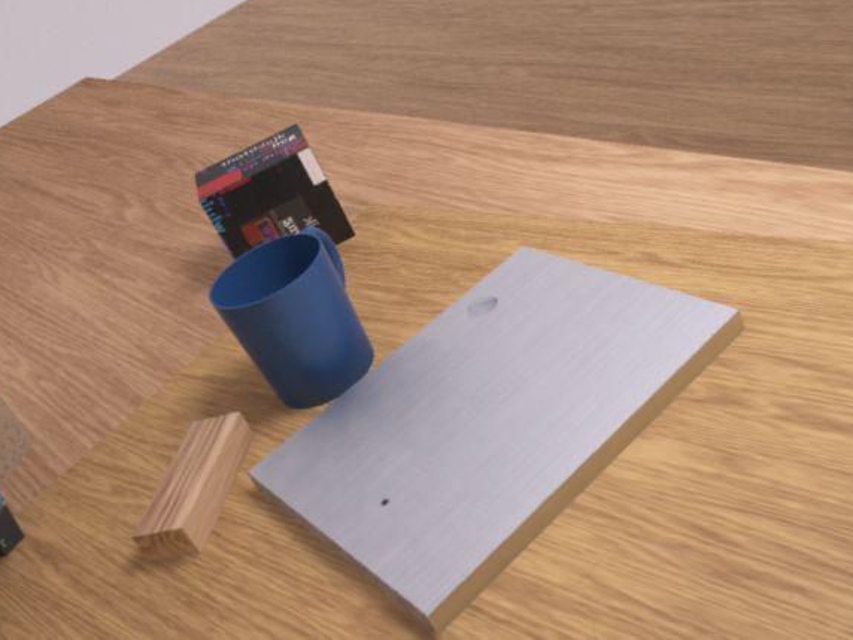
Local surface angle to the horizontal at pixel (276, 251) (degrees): 87°
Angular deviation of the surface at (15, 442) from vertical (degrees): 0°
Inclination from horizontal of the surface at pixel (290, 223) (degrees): 90°
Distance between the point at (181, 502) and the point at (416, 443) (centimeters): 13.5 centimetres
